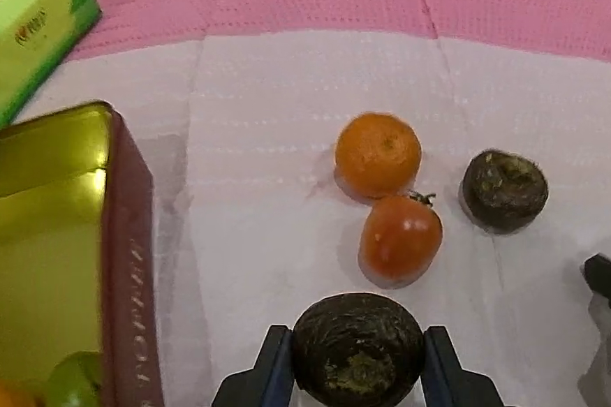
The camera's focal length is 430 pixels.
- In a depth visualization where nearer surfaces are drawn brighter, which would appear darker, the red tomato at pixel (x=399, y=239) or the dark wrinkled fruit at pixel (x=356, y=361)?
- The red tomato
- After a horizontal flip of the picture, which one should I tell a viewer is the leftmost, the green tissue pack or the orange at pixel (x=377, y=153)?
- The orange
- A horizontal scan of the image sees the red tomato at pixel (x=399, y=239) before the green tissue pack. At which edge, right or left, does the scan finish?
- Left
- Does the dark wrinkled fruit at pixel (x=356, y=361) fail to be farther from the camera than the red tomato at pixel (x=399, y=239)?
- Yes
